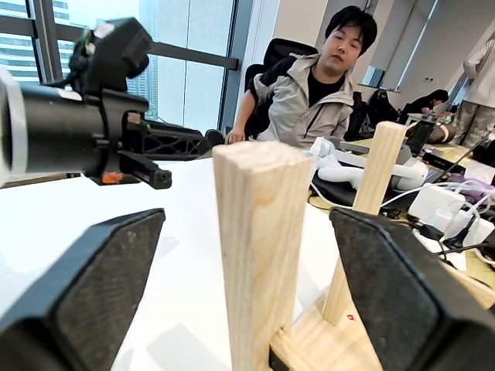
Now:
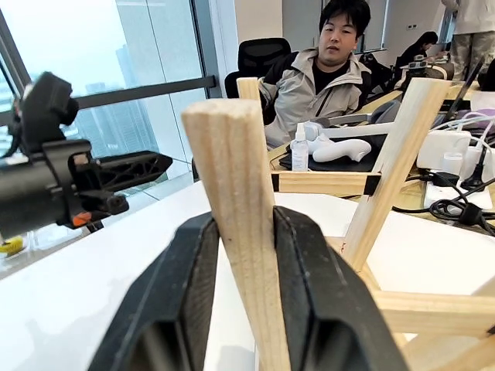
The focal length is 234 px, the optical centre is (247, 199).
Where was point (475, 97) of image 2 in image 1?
[471, 165]
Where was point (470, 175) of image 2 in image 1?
[454, 236]
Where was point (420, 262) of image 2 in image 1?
hidden
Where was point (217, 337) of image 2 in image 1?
[197, 324]
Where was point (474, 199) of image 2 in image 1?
[452, 259]
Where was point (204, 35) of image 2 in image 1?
[241, 17]
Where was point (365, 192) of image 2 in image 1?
moved
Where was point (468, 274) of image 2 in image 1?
hidden
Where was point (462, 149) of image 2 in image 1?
[454, 210]
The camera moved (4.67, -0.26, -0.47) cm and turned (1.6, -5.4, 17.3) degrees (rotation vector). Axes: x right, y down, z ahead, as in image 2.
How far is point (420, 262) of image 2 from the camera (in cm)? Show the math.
Match in image 1: hidden, so can't triangulate
Depth ≈ 31.7 cm
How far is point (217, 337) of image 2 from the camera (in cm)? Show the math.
Match in image 1: (197, 324)
Lens distortion: small
Without the rotation = (197, 324) rotated by (-1.6, 5.4, -17.3) degrees = (259, 337)
Parallax in x = 259 - 217 = 42 px
Pixels from centre = 259 - 247 = 12 px
Depth = (focal length × move right - pixels from centre × move ahead) / parallax = (234 × 4.67 - 12 × (-0.47)) / 42 = (1092.78 - (-5.64)) / 42 = 1098.42 / 42 = 26.2 cm
